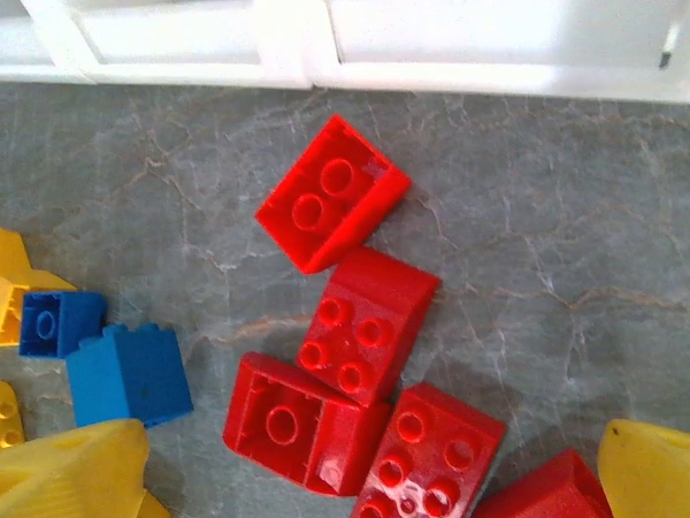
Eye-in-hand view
Question: If your gaze crosses the photo side to side and lands on the red lego at (340,189) later than the blue lego at (127,374), which edge is it heading toward, left or right?
Answer: right

Question: Splitting the image down the middle and listing items per half, on which half's list, left or right, does the blue lego at (127,374) appear?
Answer: left

